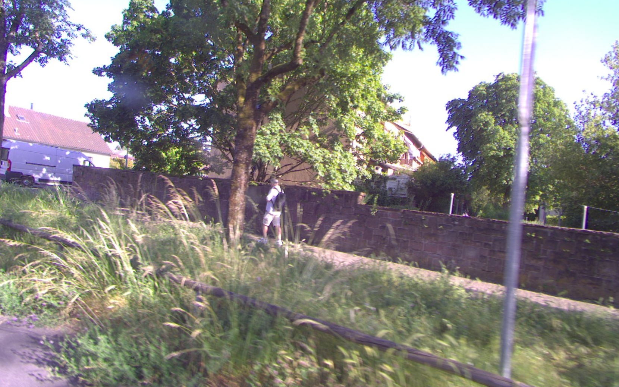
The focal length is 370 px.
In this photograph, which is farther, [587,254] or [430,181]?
[430,181]

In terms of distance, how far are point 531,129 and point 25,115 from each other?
135ft

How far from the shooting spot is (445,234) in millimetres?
8590

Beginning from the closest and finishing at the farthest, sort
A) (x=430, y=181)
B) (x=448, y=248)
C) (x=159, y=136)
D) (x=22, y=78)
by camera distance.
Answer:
1. (x=448, y=248)
2. (x=22, y=78)
3. (x=159, y=136)
4. (x=430, y=181)

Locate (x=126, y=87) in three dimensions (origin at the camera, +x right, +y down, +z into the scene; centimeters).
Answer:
(-608, -337, 1206)

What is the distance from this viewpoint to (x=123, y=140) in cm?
1389

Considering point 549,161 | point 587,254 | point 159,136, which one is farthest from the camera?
point 549,161

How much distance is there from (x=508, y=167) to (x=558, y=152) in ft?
61.0

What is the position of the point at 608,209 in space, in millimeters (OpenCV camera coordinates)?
(13714, 732, 17515)

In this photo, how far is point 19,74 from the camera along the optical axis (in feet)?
34.6

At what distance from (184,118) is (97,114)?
3.65m

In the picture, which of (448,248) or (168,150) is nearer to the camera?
(448,248)

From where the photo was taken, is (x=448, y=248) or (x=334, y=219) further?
(x=334, y=219)

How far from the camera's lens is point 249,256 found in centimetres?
591

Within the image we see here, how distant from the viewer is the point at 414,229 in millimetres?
8916

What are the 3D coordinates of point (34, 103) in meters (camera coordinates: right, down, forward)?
(-26.66, -8.37, 34.74)

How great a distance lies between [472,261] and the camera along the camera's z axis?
828cm

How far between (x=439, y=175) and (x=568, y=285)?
10.1 metres

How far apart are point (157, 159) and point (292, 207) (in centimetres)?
977

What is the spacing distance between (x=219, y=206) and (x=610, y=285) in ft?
32.5

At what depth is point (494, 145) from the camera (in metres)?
39.0

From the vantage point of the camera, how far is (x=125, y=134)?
16.2 meters

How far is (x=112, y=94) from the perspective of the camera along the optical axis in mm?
15222
